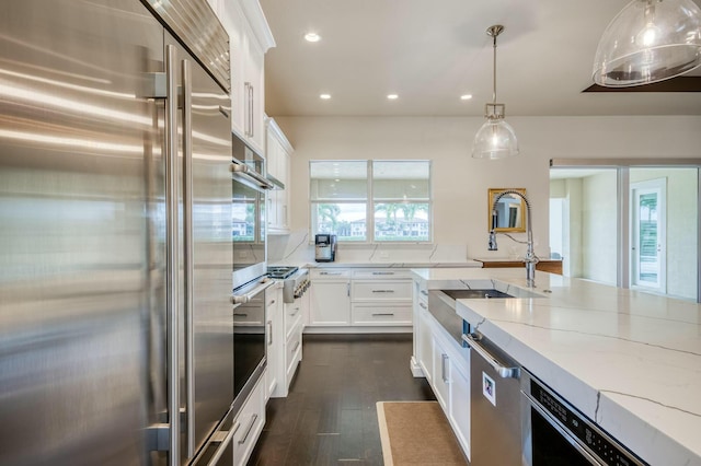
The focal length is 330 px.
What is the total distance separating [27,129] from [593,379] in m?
1.09

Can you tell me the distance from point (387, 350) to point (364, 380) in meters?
0.79

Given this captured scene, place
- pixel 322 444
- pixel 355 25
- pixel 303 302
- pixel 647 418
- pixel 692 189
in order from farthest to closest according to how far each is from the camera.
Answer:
1. pixel 692 189
2. pixel 303 302
3. pixel 355 25
4. pixel 322 444
5. pixel 647 418

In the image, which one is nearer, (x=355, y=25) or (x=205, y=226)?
(x=205, y=226)

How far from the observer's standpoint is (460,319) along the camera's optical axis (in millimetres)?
1567

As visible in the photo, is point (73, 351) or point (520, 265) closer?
point (73, 351)

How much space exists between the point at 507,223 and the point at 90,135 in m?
4.98

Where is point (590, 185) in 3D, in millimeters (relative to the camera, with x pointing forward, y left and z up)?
(5094, -3681, 729)

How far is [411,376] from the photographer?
294 centimetres

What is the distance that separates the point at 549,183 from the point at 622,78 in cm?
333

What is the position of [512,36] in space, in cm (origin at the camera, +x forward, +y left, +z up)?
(278, -135, 164)

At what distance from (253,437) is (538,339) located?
1.63 m

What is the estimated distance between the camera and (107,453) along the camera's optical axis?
2.03ft

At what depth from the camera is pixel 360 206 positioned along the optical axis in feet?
15.8

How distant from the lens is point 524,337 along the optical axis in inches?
39.1

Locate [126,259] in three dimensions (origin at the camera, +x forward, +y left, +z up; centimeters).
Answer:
(67, 45, -5)

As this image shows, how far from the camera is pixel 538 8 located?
7.99 feet

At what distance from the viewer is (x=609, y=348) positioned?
0.88m

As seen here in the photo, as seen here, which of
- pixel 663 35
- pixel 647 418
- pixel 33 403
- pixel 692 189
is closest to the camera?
pixel 33 403

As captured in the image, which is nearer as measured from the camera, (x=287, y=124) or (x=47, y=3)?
(x=47, y=3)

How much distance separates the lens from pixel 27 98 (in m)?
0.47

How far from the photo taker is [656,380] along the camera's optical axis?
695 millimetres

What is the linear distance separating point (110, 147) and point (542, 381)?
1.13m
